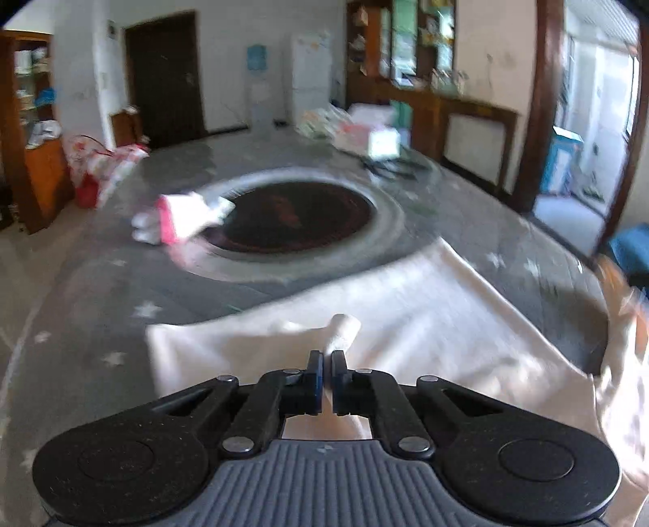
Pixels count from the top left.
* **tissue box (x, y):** <373, 138>
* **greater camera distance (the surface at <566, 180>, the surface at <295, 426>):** The surface at <566, 180>.
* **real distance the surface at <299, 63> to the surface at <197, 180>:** 3621 mm.
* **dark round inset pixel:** <292, 215>
